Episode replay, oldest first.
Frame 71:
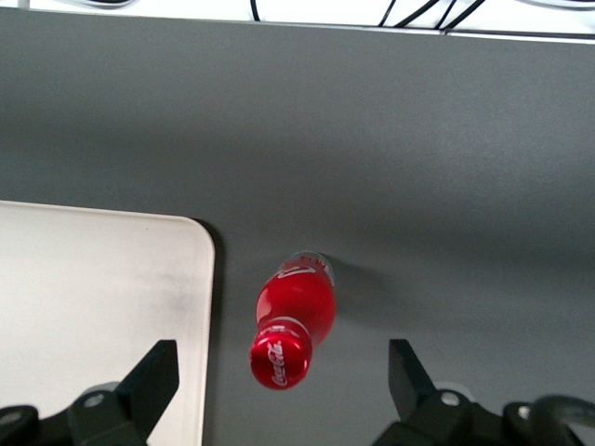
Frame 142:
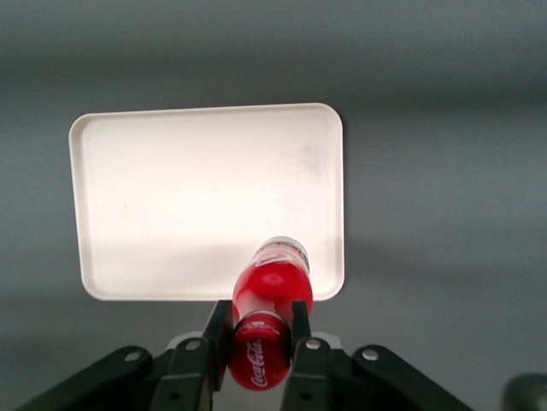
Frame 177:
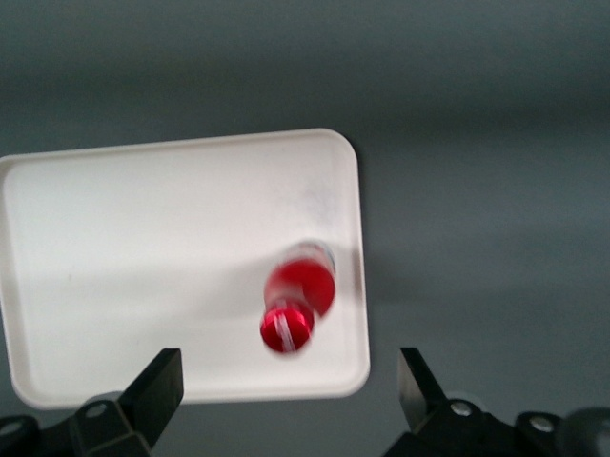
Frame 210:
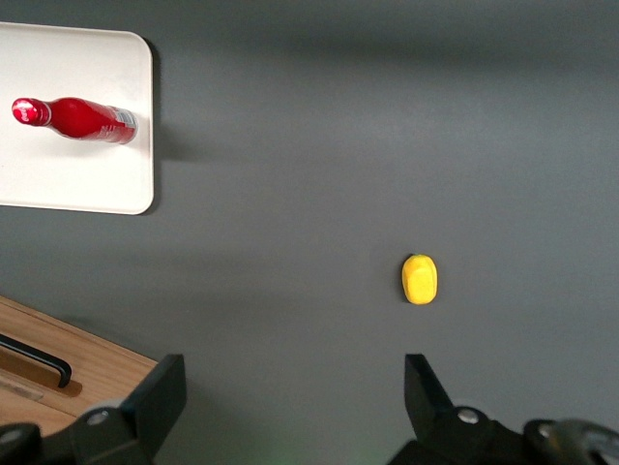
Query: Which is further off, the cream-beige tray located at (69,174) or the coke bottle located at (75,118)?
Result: the cream-beige tray
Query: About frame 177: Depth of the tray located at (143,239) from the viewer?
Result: 378mm
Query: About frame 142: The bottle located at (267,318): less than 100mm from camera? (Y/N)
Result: N
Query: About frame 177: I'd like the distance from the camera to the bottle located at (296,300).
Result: 205mm
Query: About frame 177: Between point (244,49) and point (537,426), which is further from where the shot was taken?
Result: point (244,49)
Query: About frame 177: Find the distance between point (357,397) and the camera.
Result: 382mm
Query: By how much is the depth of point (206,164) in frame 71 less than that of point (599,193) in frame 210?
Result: 233mm
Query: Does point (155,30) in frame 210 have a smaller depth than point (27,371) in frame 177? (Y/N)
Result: N
